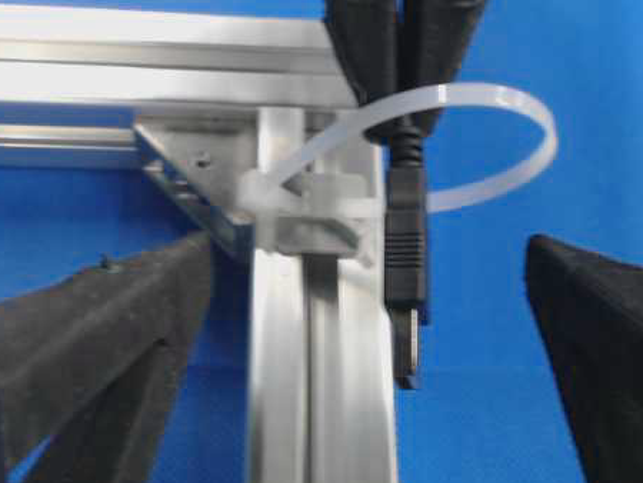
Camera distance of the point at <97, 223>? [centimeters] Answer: Depth: 22.9 centimetres.
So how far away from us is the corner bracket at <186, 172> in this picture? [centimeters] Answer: 21.2 centimetres from the camera.
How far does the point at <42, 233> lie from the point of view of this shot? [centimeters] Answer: 22.6 centimetres or so.
